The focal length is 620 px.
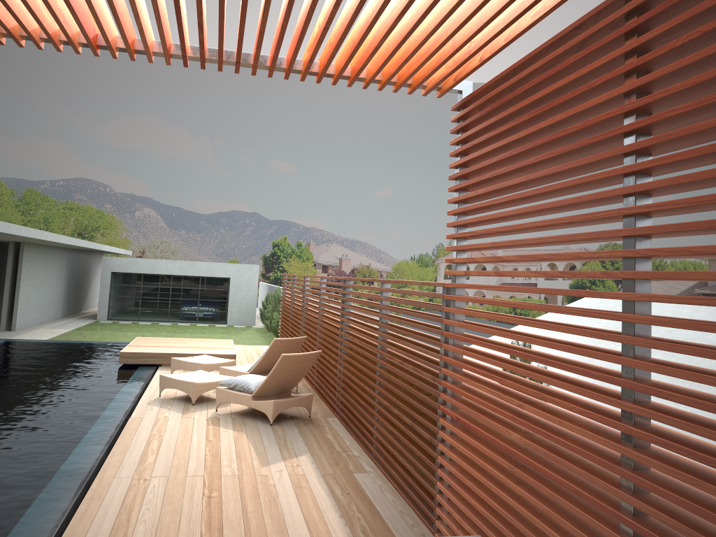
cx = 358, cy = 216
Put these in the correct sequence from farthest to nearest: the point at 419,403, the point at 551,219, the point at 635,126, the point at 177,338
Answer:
the point at 177,338
the point at 419,403
the point at 551,219
the point at 635,126

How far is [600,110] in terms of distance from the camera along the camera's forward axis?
112 inches

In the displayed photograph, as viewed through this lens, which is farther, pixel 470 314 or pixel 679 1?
pixel 470 314

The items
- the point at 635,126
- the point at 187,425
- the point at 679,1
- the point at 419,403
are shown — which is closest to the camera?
the point at 679,1

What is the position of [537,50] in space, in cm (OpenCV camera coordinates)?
(96, -89, 332)

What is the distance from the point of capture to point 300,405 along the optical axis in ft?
24.5

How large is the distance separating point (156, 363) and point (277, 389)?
424cm

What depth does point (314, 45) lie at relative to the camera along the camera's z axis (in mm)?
3683

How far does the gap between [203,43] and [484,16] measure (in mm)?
1651

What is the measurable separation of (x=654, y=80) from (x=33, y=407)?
7655mm

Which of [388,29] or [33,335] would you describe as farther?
[33,335]

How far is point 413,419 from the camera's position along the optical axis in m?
5.01

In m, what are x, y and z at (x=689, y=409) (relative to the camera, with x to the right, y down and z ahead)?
(4.72, 2.75, 8.81)

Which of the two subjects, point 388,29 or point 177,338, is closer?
point 388,29

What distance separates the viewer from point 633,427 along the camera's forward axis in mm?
2370

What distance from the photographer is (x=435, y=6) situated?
327cm

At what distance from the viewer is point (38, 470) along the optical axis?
5182mm

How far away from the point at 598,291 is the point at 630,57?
998 millimetres

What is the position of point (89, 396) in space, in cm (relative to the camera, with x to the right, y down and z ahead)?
(-355, 238, 817)

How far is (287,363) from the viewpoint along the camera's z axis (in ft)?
23.7

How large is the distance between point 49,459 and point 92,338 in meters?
15.7

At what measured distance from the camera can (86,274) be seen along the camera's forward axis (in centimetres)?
3133

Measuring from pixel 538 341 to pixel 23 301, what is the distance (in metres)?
22.1
